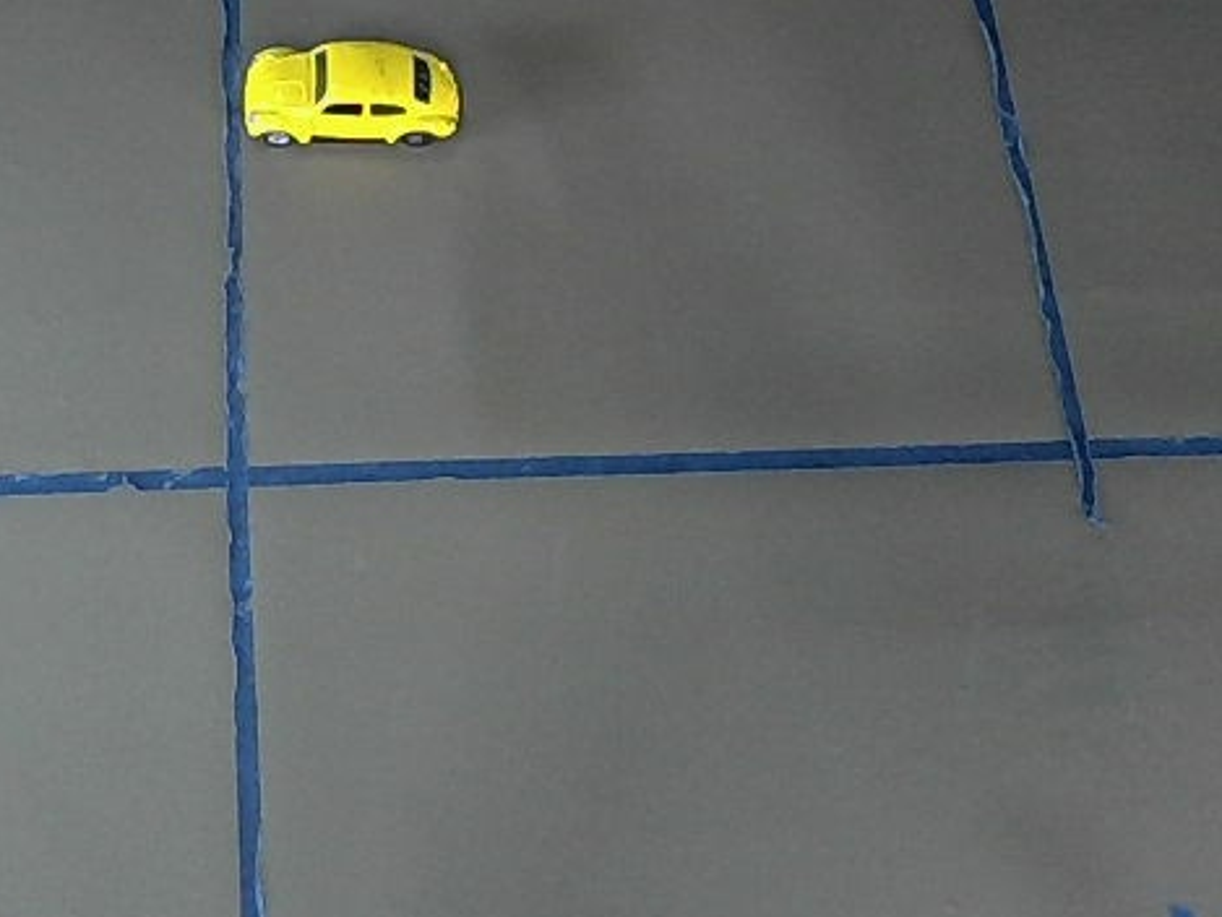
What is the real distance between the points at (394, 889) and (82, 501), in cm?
22.0
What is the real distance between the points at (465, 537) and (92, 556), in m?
0.170
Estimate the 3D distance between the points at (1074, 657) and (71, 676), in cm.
45.2
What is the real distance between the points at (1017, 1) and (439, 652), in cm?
47.3
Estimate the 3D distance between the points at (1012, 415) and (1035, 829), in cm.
19.3
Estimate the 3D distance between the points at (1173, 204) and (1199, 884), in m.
0.333
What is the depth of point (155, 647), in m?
0.804
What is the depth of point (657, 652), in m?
0.809
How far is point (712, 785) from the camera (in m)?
0.785
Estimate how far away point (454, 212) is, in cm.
89.2
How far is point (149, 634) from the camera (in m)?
0.805
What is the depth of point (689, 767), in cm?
79.1
